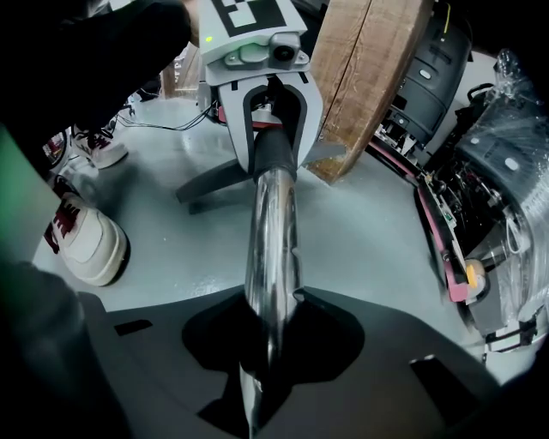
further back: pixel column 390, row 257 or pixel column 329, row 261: Pixel column 390, row 257.
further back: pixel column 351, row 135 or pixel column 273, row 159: Pixel column 351, row 135.
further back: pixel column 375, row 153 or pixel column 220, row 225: Pixel column 375, row 153.
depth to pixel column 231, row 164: 14.2 centimeters.
